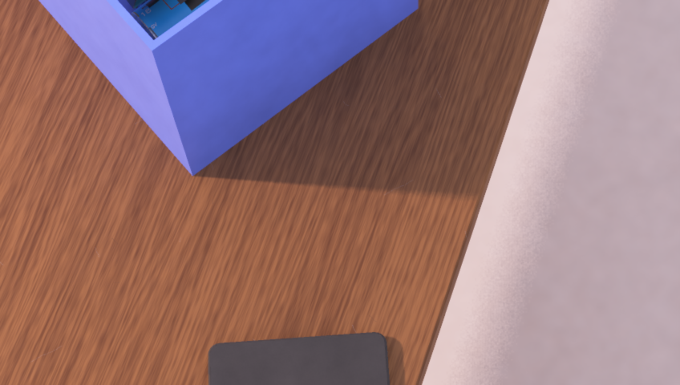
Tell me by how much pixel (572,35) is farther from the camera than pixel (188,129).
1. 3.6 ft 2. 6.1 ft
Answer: 1
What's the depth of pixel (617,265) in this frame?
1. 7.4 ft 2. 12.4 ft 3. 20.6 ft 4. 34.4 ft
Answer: 1
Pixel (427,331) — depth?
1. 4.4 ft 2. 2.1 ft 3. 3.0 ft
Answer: 1
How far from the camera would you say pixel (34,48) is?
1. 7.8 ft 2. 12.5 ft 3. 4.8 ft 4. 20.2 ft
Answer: 3
